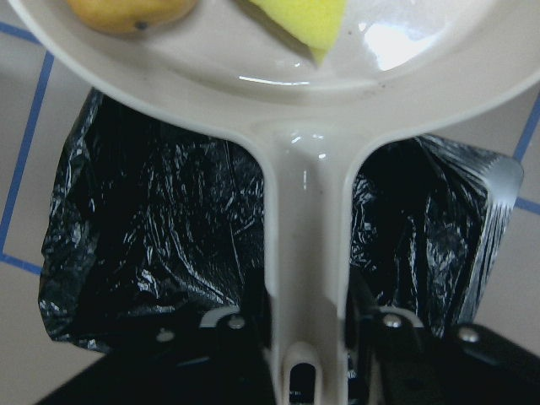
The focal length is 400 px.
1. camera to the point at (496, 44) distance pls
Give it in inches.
The camera is 6.1 in from the point at (496, 44).
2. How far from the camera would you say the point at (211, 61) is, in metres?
That's 0.177 m.
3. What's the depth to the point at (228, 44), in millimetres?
Approximately 177 mm.
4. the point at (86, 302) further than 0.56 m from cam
Nope.
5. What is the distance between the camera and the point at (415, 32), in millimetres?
Roughly 174 mm from the viewpoint.
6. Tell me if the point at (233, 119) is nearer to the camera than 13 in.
Yep.
